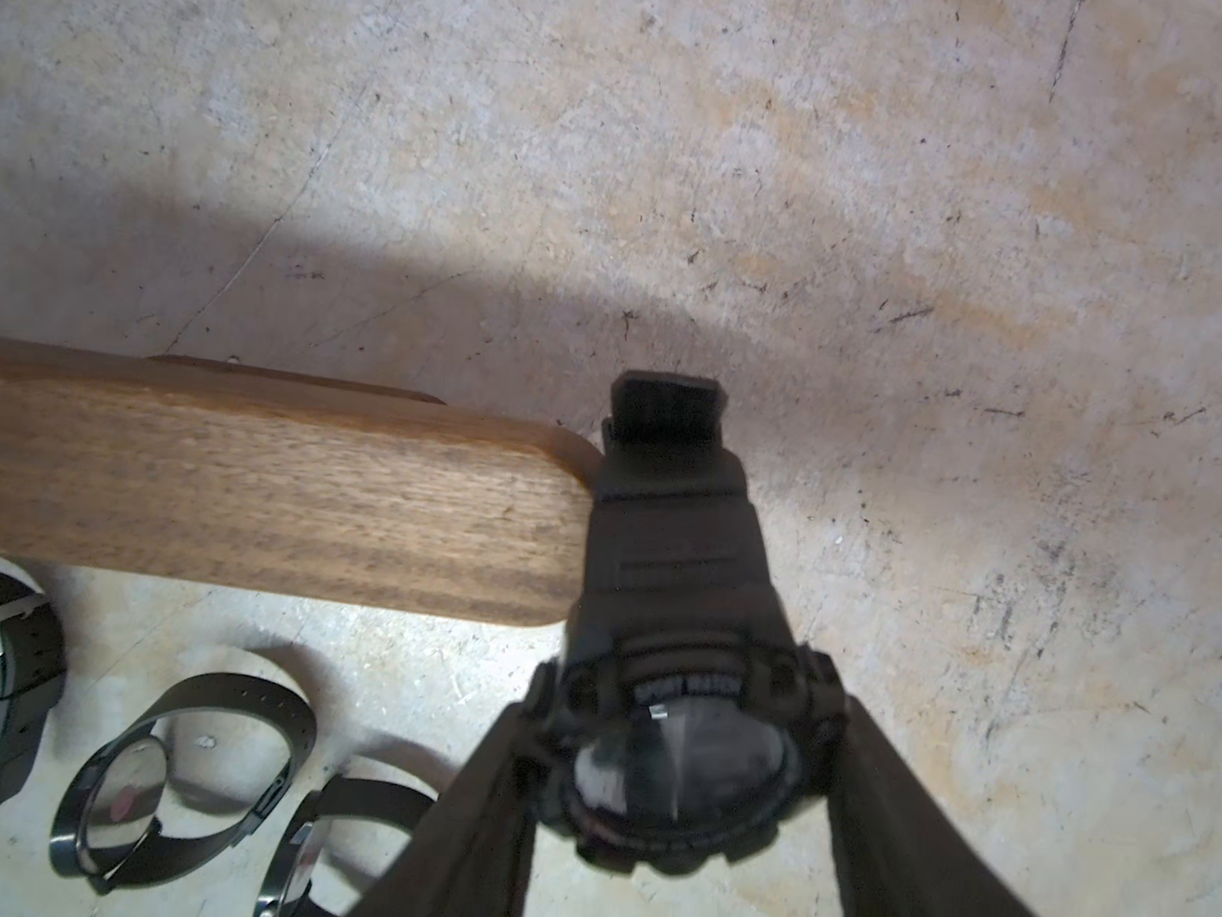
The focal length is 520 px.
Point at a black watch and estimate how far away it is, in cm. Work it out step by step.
Location: (106, 845)
Edges: (129, 727), (231, 845)
Span in the image = sqrt((231 - 129)^2 + (845 - 727)^2) = 156 px
Real span: about 5.6 cm
Depth = focal length * real span / span in the image = 520 * 5.6 / 156 = 18.7 cm
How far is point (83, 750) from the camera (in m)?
0.212
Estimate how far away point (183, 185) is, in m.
0.201
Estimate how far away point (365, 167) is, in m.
0.203
